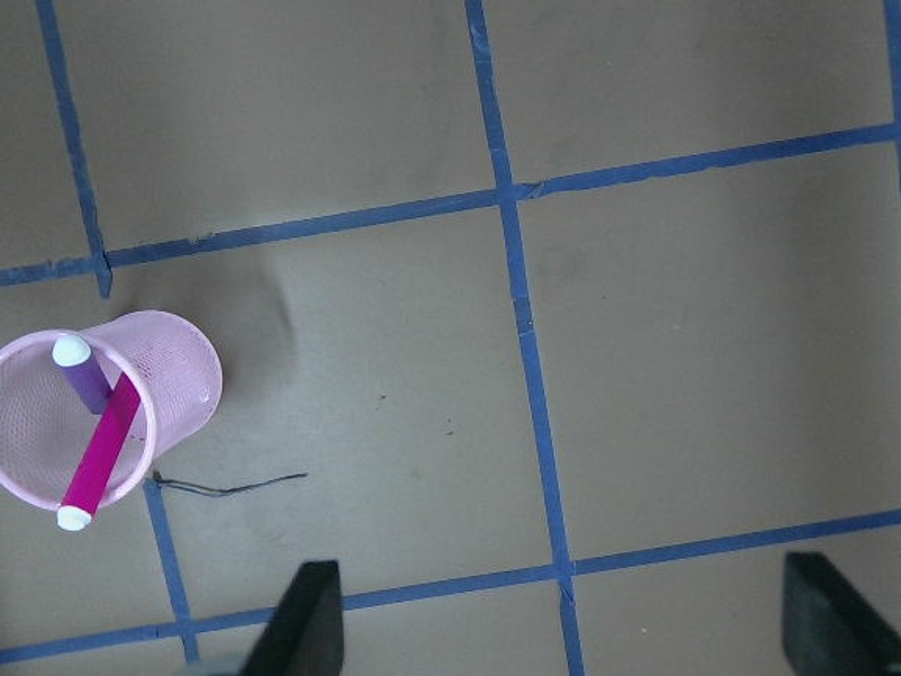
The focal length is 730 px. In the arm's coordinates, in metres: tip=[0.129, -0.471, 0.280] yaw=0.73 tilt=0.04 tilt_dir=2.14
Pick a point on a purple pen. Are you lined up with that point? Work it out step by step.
Purple pen: pixel (74, 357)
Spot straight below the gripper: (522, 371)
Offset right in the picture ≈ -0.212 m
Offset up in the picture ≈ 0.027 m
Picture right, in the arm's axes = (cos(yaw), sin(yaw)) = (cos(0.73), sin(0.73)) = (0.745, 0.667)
Picture up, in the arm's axes = (-sin(yaw), cos(yaw)) = (-0.667, 0.745)
Move = offset right × picture right + offset up × picture up = -0.212 × (0.745, 0.667) + 0.027 × (-0.667, 0.745) = (-0.176, -0.121) m
Goal = tip + move = (0.129, -0.471) + (-0.176, -0.121) = (-0.047, -0.592) m
Distance to move = √((-0.176)² + (-0.121)²) = 0.214 m
Lined up (within 0.02 m)? 0.214 ≥ 0.02, so no
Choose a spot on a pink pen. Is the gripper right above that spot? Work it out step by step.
Pink pen: pixel (78, 507)
Spot straight below the gripper: (522, 371)
Offset right in the picture ≈ -0.204 m
Offset up in the picture ≈ -0.039 m
Picture right, in the arm's axes = (cos(yaw), sin(yaw)) = (cos(0.73), sin(0.73)) = (0.745, 0.667)
Picture up, in the arm's axes = (-sin(yaw), cos(yaw)) = (-0.667, 0.745)
Move = offset right × picture right + offset up × picture up = -0.204 × (0.745, 0.667) + (-0.039) × (-0.667, 0.745) = (-0.126, -0.165) m
Goal = tip + move = (0.129, -0.471) + (-0.126, -0.165) = (0.003, -0.636) m
Distance to move = √((-0.126)² + (-0.165)²) = 0.208 m
Lined up (within 0.02 m)? 0.208 ≥ 0.02, so no
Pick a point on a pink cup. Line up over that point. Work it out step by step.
Pink cup: pixel (161, 351)
Spot straight below the gripper: (522, 371)
Offset right in the picture ≈ -0.193 m
Offset up in the picture ≈ 0.024 m
Picture right, in the arm's axes = (cos(yaw), sin(yaw)) = (cos(0.73), sin(0.73)) = (0.745, 0.667)
Picture up, in the arm's axes = (-sin(yaw), cos(yaw)) = (-0.667, 0.745)
Move = offset right × picture right + offset up × picture up = -0.193 × (0.745, 0.667) + 0.024 × (-0.667, 0.745) = (-0.160, -0.111) m
Goal = tip + move = (0.129, -0.471) + (-0.160, -0.111) = (-0.031, -0.582) m
Distance to move = √((-0.160)² + (-0.111)²) = 0.195 m
Already lined up (within 0.02 m)? 0.195 ≥ 0.02, so no
